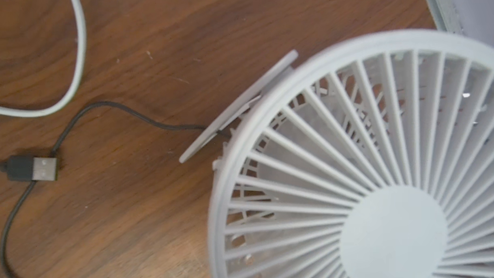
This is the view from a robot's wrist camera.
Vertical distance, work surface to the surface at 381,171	3.5 inches
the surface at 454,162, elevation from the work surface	3.9 inches
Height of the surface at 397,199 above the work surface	3.6 inches
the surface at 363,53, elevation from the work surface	3.7 inches
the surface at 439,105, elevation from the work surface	3.9 inches
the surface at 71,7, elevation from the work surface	0.0 inches
